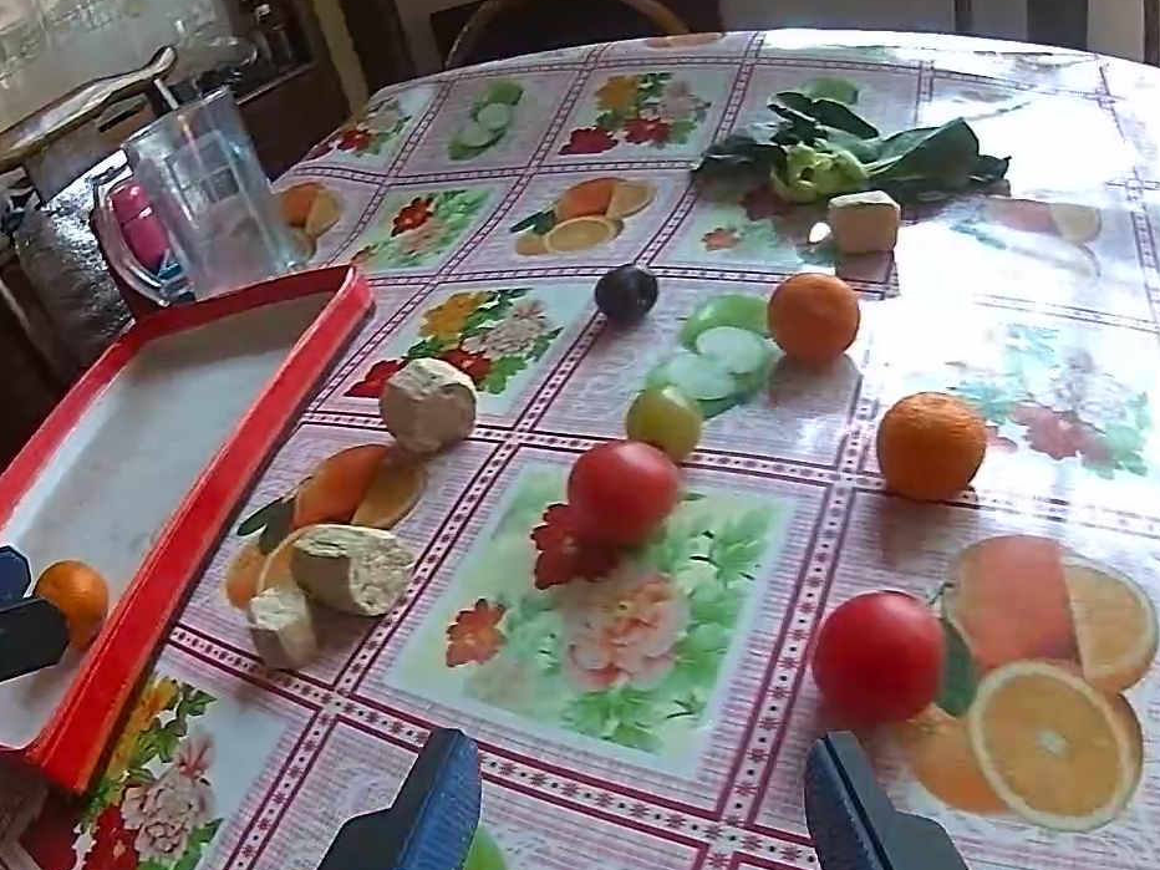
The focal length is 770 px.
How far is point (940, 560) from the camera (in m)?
0.211
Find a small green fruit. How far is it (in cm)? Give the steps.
Location: (665, 420)
Edge pixels: (633, 403), (700, 438)
Span in the image = sqrt((700 - 633)^2 + (438 - 403)^2) = 76 px
Real span ≈ 2.5 cm
Depth = focal length * real span / span in the image = 770 * 2.5 / 76 = 25.3 cm
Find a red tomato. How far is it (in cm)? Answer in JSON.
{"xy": [878, 655], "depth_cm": 16.8}
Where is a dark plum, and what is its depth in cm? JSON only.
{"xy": [625, 291], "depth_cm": 31.4}
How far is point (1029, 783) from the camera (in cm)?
16.1
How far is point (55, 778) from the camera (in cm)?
19.1
